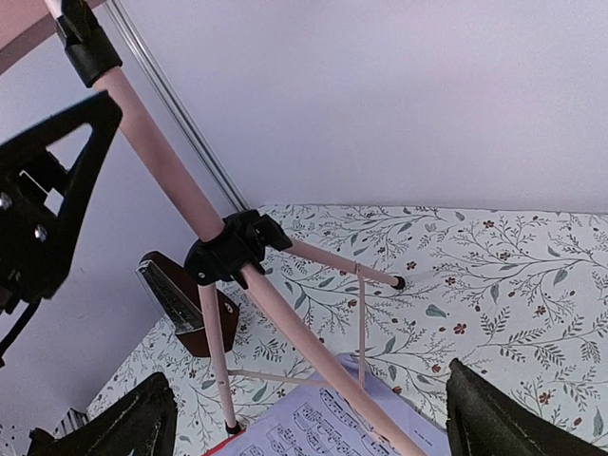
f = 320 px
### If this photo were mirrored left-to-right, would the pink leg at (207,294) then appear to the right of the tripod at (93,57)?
no

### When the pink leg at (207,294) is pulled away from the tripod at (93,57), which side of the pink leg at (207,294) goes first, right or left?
right

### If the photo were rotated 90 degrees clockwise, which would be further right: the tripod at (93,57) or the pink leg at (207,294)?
the tripod

